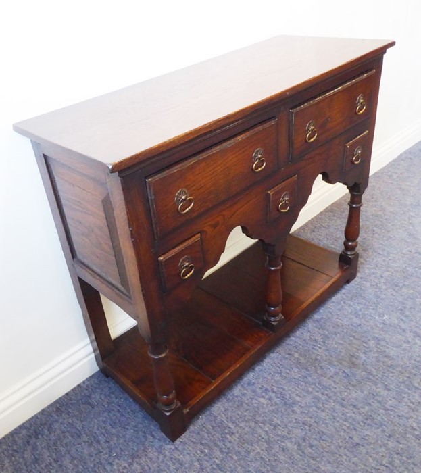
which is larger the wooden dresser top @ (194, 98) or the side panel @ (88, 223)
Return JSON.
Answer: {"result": "wooden dresser top"}
